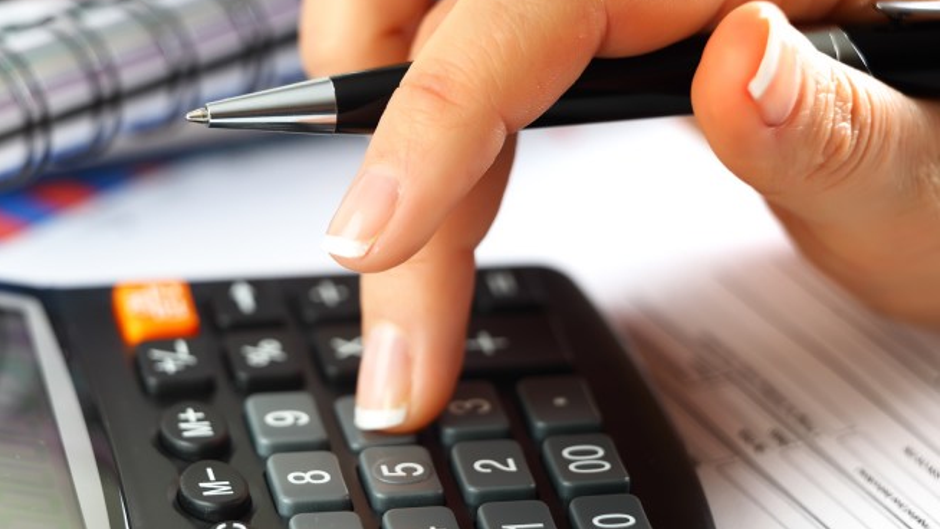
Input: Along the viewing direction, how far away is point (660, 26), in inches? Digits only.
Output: 13.9
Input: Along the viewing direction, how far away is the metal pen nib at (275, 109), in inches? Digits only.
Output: 13.1
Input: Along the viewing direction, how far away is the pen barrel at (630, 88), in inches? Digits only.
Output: 13.9
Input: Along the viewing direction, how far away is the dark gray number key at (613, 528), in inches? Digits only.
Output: 13.1
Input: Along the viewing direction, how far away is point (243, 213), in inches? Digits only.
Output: 18.2
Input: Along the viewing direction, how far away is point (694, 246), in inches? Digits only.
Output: 17.8
